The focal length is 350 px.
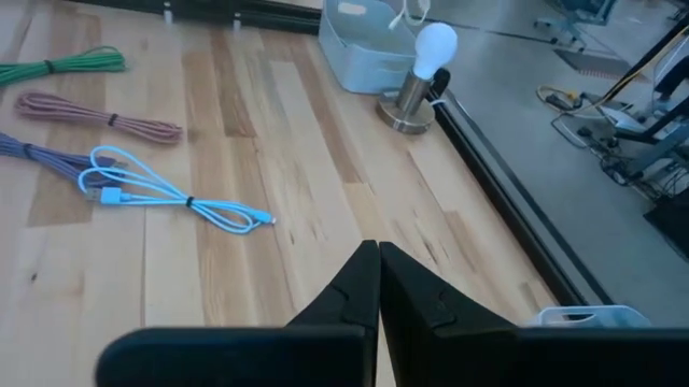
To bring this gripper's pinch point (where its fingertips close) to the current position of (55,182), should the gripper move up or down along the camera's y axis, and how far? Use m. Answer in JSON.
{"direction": "up", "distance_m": 0.031}

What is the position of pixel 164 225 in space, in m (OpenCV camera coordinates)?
(-0.176, 0.029, 0.339)

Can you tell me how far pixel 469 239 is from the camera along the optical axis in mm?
453

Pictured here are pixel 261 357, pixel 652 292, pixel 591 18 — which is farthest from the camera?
pixel 591 18

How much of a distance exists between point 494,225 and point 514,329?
1.606ft

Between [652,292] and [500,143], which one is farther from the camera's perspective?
[500,143]

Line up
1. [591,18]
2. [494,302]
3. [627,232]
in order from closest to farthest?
1. [494,302]
2. [627,232]
3. [591,18]

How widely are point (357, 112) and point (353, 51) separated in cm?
9.2

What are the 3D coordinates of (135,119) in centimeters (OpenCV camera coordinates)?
(-23.7, -8.6, 39.2)

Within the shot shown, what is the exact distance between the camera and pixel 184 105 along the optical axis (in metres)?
0.45

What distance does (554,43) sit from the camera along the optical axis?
428.3 centimetres

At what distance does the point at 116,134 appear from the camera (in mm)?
389

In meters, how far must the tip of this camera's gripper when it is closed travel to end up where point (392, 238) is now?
0.31

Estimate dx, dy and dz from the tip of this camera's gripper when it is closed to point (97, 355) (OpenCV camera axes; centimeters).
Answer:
(-19.4, 10.0, 14.8)

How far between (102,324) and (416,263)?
0.943 ft

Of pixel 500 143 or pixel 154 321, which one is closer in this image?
pixel 154 321

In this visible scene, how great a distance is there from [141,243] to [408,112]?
16.45 inches

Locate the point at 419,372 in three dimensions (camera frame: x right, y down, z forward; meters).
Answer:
(0.014, 0.033, 0.066)

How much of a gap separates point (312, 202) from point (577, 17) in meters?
5.35

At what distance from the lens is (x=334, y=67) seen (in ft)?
1.99

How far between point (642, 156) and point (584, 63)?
1827 mm

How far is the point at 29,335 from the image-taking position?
25.2 cm

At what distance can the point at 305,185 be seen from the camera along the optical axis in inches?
16.81

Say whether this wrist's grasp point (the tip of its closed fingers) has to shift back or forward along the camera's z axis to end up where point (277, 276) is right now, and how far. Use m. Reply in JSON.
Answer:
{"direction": "forward", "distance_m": 0.231}

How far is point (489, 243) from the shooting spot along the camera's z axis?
0.46m

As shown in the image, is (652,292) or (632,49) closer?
(652,292)

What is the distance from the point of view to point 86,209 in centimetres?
32.5
